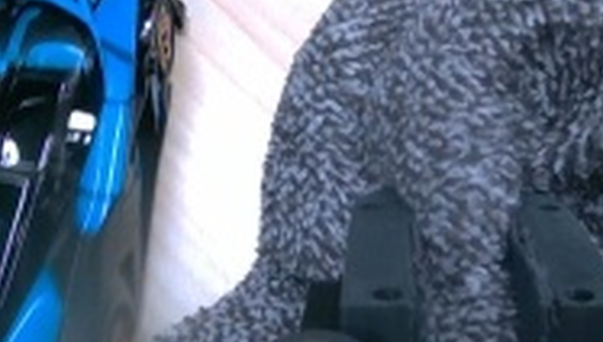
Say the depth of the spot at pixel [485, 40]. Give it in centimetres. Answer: It's 9.6 centimetres away.
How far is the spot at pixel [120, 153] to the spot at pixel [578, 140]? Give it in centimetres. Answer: Close to 10.3 centimetres.
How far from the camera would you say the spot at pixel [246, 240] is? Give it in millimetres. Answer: That's 176 millimetres.
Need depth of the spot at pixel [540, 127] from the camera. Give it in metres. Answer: It's roughly 0.096 metres from the lens.
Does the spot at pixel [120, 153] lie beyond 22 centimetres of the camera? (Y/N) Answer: N
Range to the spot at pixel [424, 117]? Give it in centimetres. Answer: Roughly 9.6 centimetres.
